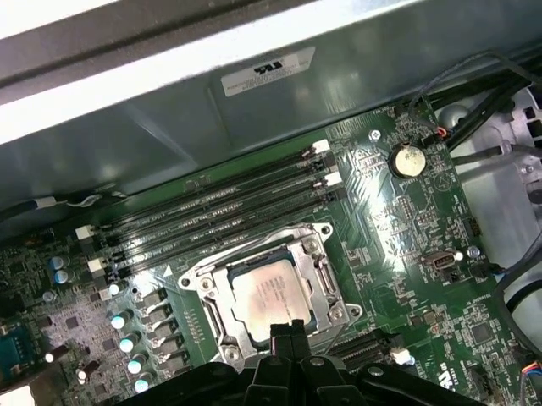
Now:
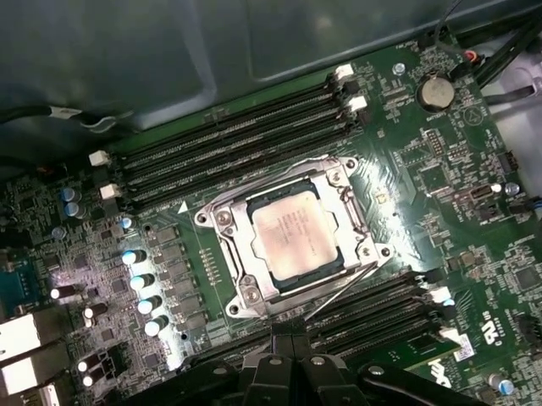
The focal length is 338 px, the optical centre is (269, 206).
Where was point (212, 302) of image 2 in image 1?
[196, 358]
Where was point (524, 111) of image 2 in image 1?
[491, 171]
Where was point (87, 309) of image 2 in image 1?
[80, 371]
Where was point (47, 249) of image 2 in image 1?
[38, 311]
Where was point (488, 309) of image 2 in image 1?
[445, 361]
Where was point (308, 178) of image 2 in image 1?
[285, 246]
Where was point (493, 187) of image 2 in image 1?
[455, 256]
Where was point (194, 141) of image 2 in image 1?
[177, 208]
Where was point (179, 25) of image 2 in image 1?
[157, 142]
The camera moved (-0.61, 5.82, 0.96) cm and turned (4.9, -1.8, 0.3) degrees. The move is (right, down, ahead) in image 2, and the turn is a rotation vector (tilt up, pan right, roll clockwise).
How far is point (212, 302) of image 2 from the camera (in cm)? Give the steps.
Match in image 1: (196, 358)
Lens distortion: small
Without the rotation = (196, 358) rotated by (-4.9, 1.8, -0.3) degrees = (205, 393)
Disparity in y = 393 - 302 = 91 px
Pixels from centre = 393 - 206 = 187 px
Depth = (focal length · move down - pixels from centre · move ahead) / disparity = (338 · 5.82 - 187 · 0.96) / 91 = (1967.16 - 179.52) / 91 = 1787.64 / 91 = 19.6 cm
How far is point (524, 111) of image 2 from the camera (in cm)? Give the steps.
Match in image 1: (491, 171)
Lens distortion: small
Without the rotation = (491, 171) rotated by (-4.9, 1.8, -0.3) degrees = (505, 198)
Disparity in y = 198 - 111 = 87 px
Pixels from centre = 198 - 206 = -8 px
Depth = (focal length · move down - pixels from centre · move ahead) / disparity = (338 · 5.82 - (-8) · 0.96) / 87 = (1967.16 - (-7.68)) / 87 = 1974.84 / 87 = 22.7 cm
